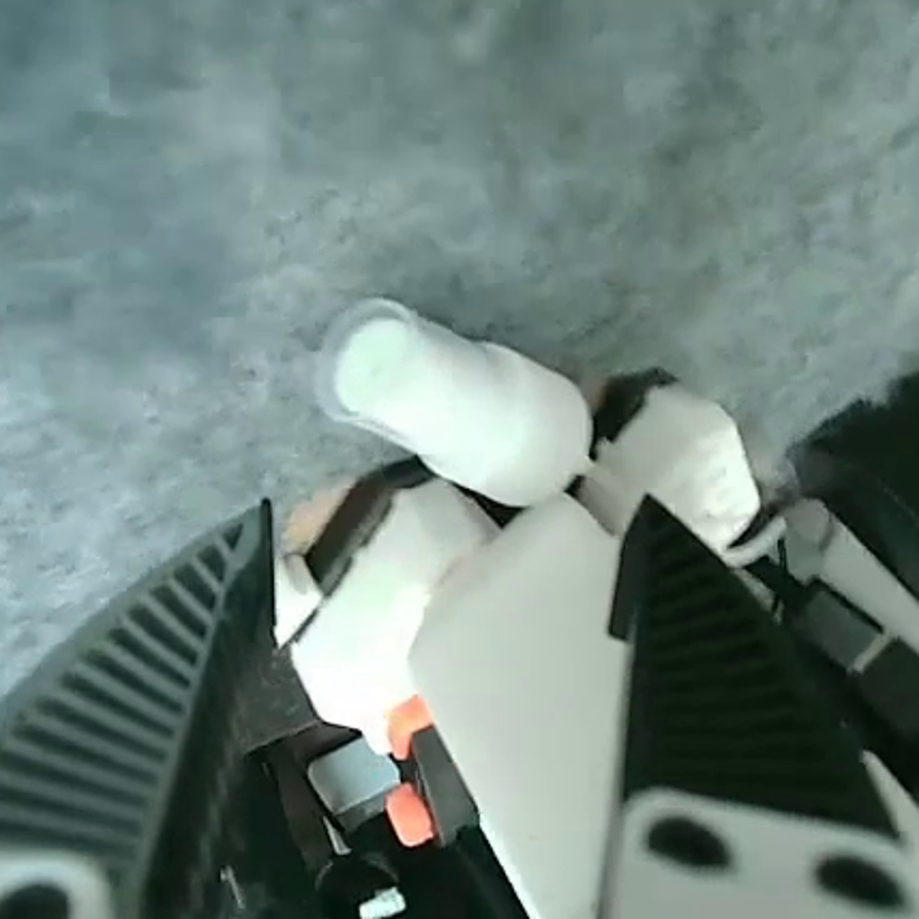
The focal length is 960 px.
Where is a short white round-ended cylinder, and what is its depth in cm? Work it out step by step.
Location: (495, 420)
Edges: (429, 465), (482, 343)
Span in the image = √((482 − 429)² + (465 − 343)²) = 133 px
Actual span ≈ 2.2 cm
Distance from the camera = focal length × actual span ÷ span in the image = 960 × 2.2 ÷ 133 = 15.9 cm
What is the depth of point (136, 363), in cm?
12.5
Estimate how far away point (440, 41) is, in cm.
11.0
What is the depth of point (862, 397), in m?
0.238
